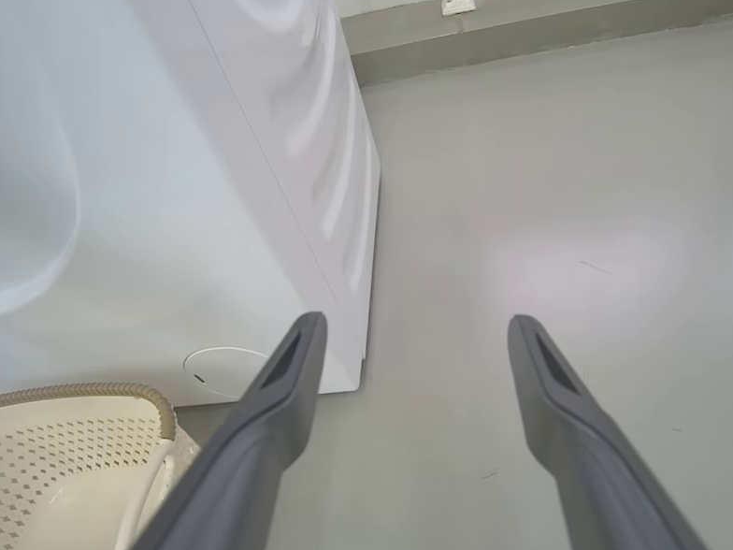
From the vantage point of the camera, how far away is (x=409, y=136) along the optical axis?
76.9 centimetres

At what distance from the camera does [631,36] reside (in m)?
0.783

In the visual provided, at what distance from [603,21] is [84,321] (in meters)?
0.915

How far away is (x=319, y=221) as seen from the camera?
397 millimetres

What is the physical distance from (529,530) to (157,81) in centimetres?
39.0

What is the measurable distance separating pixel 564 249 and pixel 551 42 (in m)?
0.523

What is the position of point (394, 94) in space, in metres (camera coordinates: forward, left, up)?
(0.885, -0.055, 0.355)

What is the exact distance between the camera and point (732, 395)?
0.360 m

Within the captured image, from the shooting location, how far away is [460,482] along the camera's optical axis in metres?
0.391

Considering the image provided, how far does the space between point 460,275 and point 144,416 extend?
34.7cm

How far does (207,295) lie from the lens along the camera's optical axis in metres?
0.347

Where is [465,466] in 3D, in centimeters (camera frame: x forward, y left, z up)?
(39.8, -8.6, -16.6)

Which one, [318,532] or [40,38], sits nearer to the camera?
[40,38]

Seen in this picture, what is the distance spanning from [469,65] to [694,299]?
2.091 feet

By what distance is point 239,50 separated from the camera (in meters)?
0.286

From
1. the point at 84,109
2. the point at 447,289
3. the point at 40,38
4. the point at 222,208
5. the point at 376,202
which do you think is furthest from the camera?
the point at 376,202

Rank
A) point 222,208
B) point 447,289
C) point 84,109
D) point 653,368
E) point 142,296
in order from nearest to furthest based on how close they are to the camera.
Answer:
point 84,109 < point 222,208 < point 142,296 < point 653,368 < point 447,289

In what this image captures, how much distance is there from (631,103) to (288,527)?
2.342 ft

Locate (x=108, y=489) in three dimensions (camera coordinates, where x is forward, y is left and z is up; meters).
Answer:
(0.498, 0.265, -0.222)

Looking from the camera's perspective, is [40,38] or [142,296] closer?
[40,38]

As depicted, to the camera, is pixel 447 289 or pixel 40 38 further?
pixel 447 289

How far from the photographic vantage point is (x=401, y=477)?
0.410 metres

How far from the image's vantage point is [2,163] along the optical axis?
29.7 centimetres
